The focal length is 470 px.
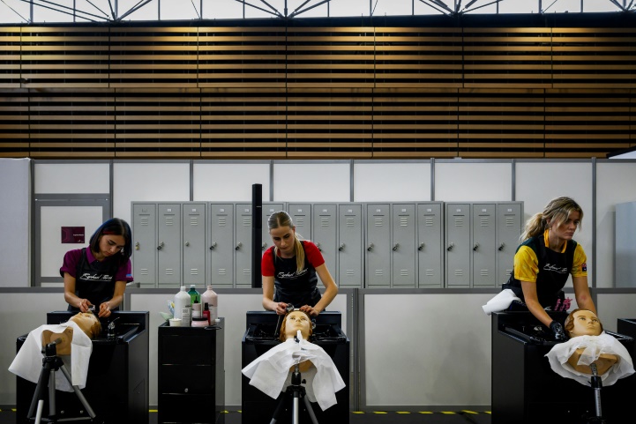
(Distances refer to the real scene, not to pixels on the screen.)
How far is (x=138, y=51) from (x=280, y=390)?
19.6ft

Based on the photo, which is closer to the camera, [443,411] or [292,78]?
[443,411]

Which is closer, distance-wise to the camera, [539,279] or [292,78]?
[539,279]

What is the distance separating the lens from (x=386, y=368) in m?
4.29

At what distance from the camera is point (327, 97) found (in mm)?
6894

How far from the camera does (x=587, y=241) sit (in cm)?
573

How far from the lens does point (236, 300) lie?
419 cm

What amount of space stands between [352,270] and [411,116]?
2.74 metres

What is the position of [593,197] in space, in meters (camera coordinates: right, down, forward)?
(3.37, -0.18, 5.74)

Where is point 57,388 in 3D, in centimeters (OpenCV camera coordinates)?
(-150, 102, 271)

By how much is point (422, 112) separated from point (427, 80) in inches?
18.1

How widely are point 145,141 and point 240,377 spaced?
13.5ft

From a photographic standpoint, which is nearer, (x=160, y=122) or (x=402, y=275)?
(x=402, y=275)

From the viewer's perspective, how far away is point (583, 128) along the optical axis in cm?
688

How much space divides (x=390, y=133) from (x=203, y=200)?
288 centimetres

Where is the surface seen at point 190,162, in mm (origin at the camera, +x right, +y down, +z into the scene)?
(-1610, -622, 5895)

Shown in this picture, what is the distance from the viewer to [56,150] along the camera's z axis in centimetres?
690

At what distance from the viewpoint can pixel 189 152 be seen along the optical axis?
6.84 metres

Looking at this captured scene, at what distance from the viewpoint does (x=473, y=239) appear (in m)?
5.37

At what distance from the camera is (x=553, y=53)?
6.89m

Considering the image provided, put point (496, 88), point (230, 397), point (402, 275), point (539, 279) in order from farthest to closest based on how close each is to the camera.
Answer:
1. point (496, 88)
2. point (402, 275)
3. point (230, 397)
4. point (539, 279)

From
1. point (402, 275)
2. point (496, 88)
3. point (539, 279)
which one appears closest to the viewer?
point (539, 279)

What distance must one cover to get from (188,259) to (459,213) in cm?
317
